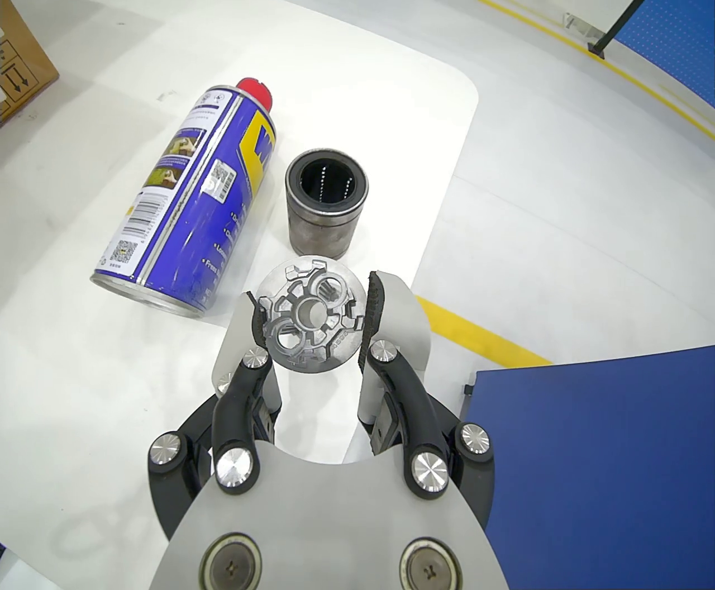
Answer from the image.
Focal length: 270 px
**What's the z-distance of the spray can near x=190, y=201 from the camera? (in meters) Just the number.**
0.159

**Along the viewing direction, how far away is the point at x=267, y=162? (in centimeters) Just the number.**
21.1

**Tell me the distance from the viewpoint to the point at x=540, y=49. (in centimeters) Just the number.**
154.6

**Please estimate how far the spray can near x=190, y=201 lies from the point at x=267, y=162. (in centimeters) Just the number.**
7.7

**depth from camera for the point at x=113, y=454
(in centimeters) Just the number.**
16.9

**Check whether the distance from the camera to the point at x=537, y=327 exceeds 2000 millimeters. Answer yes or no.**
No.

